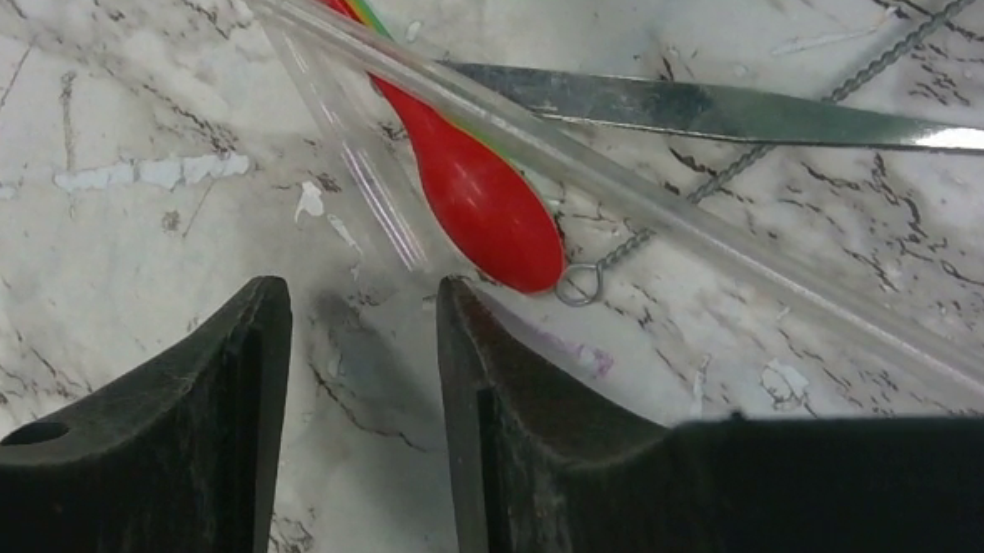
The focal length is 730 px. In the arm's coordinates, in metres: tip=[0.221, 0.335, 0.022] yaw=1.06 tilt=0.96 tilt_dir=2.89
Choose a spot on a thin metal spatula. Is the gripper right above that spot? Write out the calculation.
Thin metal spatula: pixel (675, 107)
Going straight down, the gripper lands at: (378, 291)
Gap right in the picture ≈ 0.061 m
Gap up in the picture ≈ 0.035 m
Picture right, in the arm's axes = (cos(yaw), sin(yaw)) = (cos(1.06), sin(1.06)) = (0.489, 0.872)
Picture up, in the arm's axes = (-sin(yaw), cos(yaw)) = (-0.872, 0.489)
Move = gap right * picture right + gap up * picture up = 0.061 * (0.489, 0.872) + 0.035 * (-0.872, 0.489) = (-0.001, 0.070) m
New position = tip + move = (0.221, 0.335) + (-0.001, 0.070) = (0.220, 0.405) m
Distance to move = sqrt((-0.001)^2 + 0.070^2) = 0.070 m
Lined up (within 0.02 m)? 0.070 >= 0.02, so no
